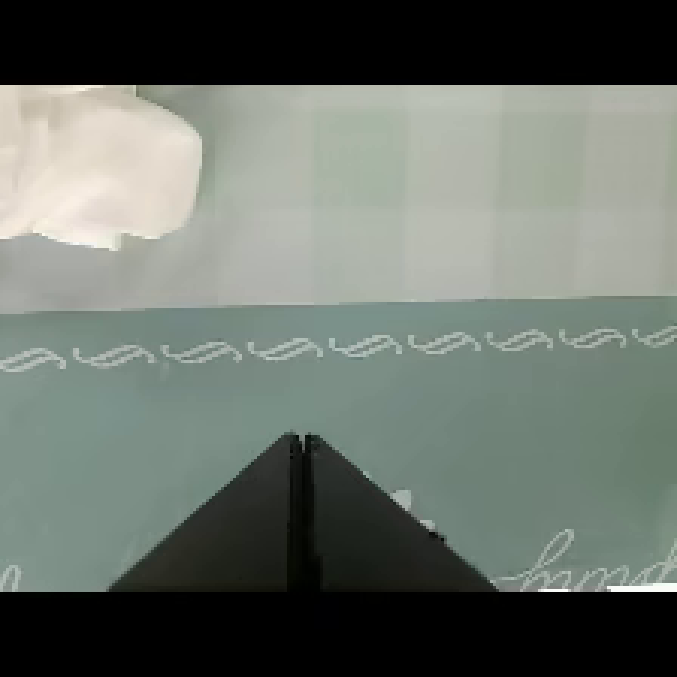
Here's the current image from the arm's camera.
**Question:** Which one is more distant from the lens: the surface at (645, 536) or the surface at (300, 300)?
A: the surface at (300, 300)
B: the surface at (645, 536)
**Answer:** B

**Question:** Is the surface at (542, 415) less than 60 cm out from the lens?
A: No
B: Yes
**Answer:** B

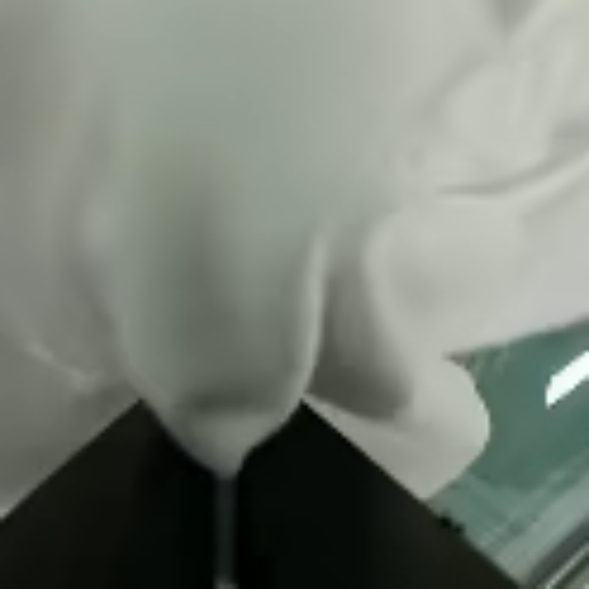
**Question:** Which one is more distant from the lens: the surface at (534, 387) or the surface at (572, 520)?
A: the surface at (572, 520)
B: the surface at (534, 387)
**Answer:** A

**Question:** Is the surface at (548, 520) less than 77 cm out from the lens?
A: Yes
B: No
**Answer:** A

